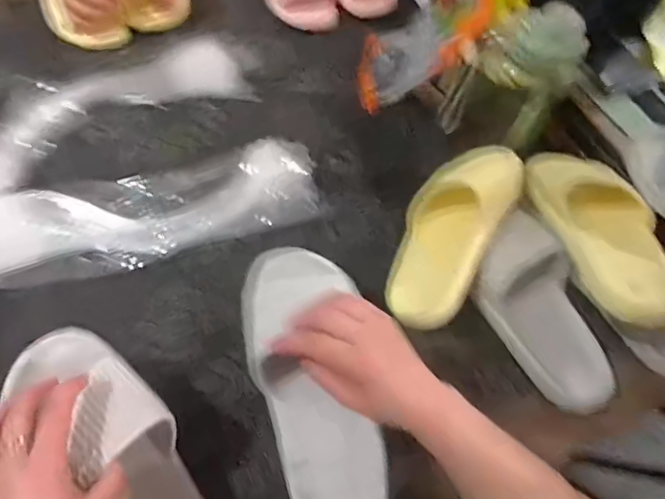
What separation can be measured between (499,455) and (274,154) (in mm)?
403

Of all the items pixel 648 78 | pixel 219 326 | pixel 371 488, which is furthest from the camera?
pixel 648 78

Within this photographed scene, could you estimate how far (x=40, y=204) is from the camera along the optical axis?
567 millimetres

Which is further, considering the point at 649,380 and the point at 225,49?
the point at 225,49

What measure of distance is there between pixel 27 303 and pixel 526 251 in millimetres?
566

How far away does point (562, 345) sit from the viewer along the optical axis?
55.2 centimetres

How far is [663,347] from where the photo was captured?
0.564 metres

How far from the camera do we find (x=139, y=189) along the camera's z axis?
60.4 centimetres

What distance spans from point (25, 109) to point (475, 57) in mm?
607

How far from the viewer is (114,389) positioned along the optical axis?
0.413 m

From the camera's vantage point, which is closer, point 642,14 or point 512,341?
point 512,341

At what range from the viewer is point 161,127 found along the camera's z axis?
69.2cm

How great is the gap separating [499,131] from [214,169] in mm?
376

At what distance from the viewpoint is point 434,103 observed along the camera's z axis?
68.5 centimetres

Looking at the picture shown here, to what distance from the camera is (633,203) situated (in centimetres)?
54.2

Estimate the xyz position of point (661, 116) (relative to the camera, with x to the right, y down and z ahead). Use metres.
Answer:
(0.407, -0.166, 0.612)

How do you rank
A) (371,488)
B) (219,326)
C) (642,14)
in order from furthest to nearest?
(642,14)
(219,326)
(371,488)

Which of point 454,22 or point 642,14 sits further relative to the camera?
point 642,14

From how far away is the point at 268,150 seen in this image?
60.1cm

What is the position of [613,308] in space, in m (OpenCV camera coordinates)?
(0.293, 0.061, 0.520)

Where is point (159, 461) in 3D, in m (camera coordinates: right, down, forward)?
(-0.152, 0.186, 0.425)

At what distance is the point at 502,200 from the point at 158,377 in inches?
17.23

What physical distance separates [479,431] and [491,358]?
167mm
